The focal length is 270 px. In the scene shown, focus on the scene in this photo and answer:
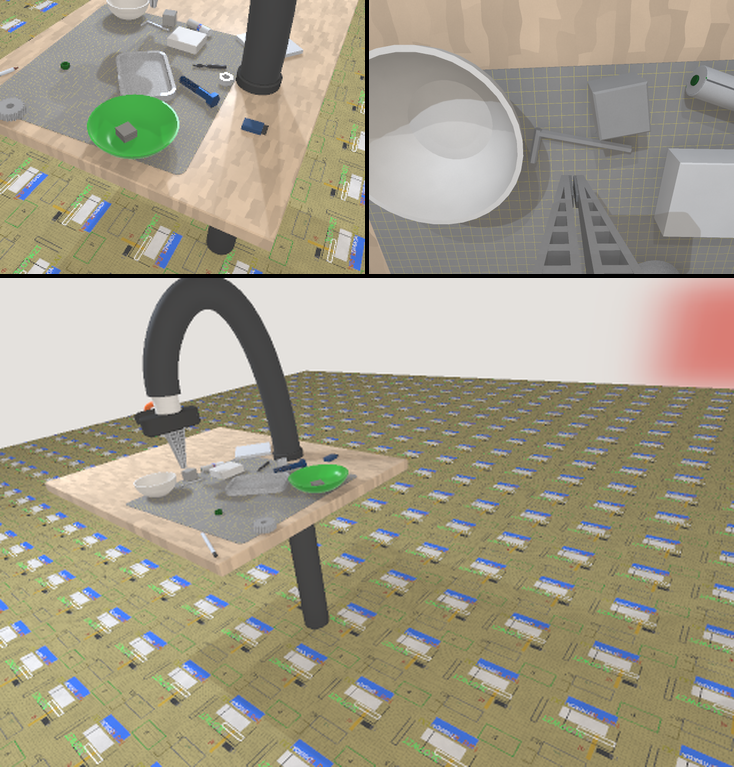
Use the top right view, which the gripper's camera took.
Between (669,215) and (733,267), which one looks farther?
(733,267)

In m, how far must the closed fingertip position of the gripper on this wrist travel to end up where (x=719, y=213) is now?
0.112

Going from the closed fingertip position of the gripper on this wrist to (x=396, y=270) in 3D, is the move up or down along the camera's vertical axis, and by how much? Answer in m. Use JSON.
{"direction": "down", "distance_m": 0.093}

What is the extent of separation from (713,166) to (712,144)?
0.077ft

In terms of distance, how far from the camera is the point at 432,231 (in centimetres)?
21.9

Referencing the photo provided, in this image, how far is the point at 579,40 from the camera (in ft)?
0.524

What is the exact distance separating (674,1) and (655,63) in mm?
34

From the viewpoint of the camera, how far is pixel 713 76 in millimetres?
150

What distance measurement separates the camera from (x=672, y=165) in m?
0.178

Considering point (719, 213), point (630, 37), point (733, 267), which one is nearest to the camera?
point (630, 37)

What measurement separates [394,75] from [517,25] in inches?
2.91

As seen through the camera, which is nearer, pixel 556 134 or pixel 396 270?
pixel 556 134

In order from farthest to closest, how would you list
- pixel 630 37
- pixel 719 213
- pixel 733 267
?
pixel 733 267
pixel 719 213
pixel 630 37

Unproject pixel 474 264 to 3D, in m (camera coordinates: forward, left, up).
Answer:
(0.233, 0.065, -0.108)

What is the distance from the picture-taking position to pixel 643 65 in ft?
0.537

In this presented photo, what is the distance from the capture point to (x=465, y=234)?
0.719ft

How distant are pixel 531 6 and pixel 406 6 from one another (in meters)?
0.070

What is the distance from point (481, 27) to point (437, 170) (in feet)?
0.315

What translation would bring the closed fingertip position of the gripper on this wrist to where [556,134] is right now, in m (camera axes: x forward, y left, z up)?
(0.037, 0.008, 0.025)

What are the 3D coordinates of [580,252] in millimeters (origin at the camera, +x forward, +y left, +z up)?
(225, -24, -95)

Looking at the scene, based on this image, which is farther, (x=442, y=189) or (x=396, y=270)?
(x=396, y=270)

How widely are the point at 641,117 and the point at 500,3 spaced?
10.0 centimetres

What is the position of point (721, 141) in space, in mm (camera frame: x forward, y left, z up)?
(183, -114, -3)

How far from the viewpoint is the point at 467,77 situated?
158mm

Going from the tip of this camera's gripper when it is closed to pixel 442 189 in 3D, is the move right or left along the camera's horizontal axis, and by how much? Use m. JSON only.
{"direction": "left", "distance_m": 0.082}

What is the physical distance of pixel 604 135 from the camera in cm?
15.2

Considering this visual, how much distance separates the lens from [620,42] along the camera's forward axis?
6.29 inches
